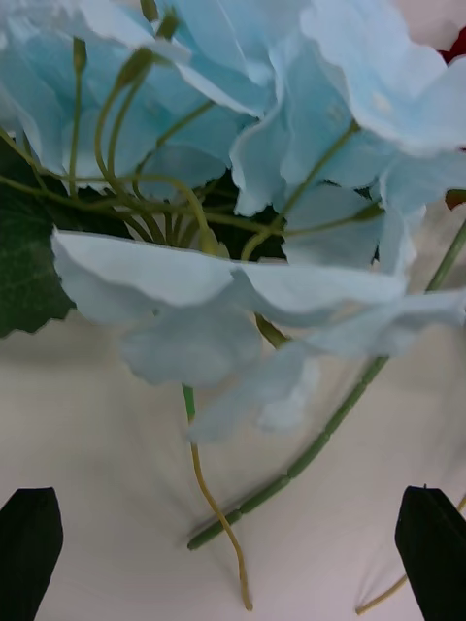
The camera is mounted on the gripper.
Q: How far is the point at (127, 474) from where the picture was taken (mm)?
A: approximately 181 mm
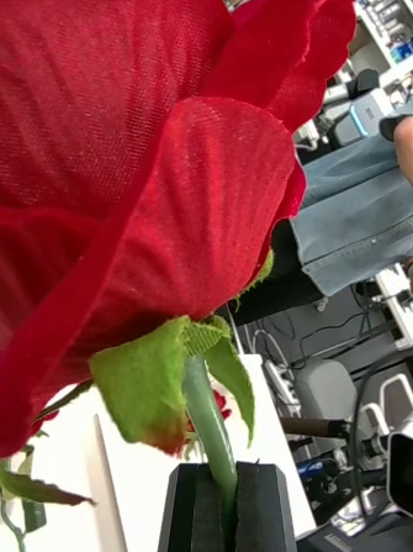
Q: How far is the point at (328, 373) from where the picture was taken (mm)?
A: approximately 2032 mm
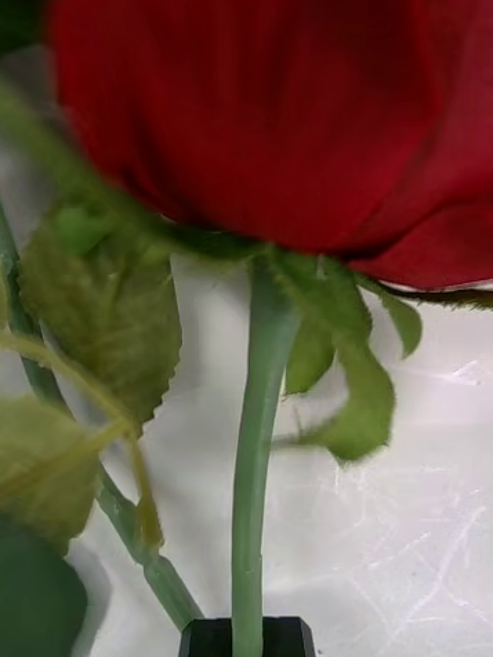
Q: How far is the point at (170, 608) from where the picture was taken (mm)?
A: approximately 106 mm
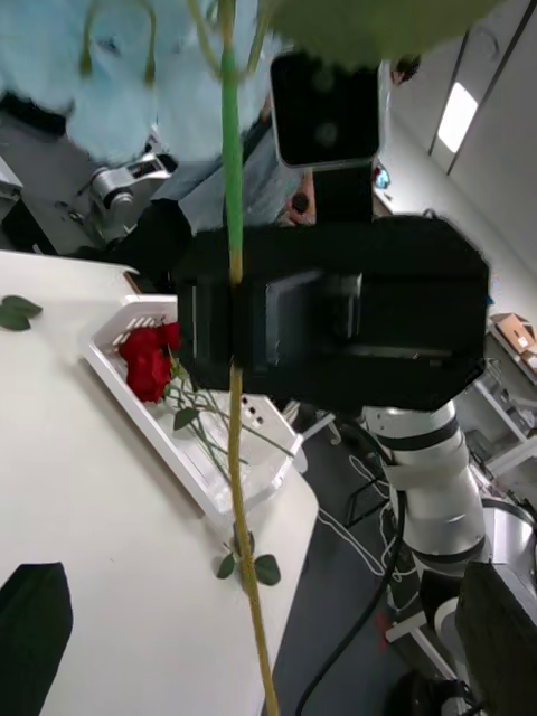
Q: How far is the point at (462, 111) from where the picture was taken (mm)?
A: approximately 4303 mm
